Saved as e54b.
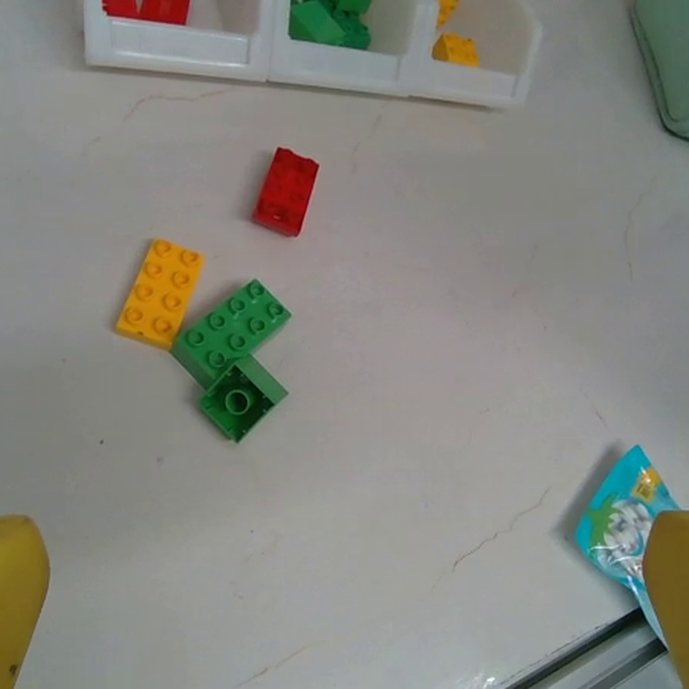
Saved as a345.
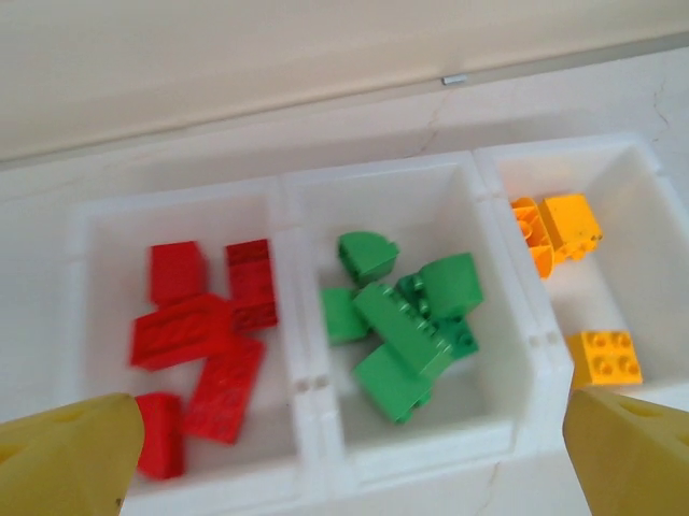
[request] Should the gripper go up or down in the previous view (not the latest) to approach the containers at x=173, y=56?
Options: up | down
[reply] up
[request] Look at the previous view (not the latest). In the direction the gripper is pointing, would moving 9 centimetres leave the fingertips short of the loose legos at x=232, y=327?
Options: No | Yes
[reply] Yes
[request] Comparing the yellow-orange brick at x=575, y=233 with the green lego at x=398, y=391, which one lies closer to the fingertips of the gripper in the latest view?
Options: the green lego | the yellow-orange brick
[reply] the green lego
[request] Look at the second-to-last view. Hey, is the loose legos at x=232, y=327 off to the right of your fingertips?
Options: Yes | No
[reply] No
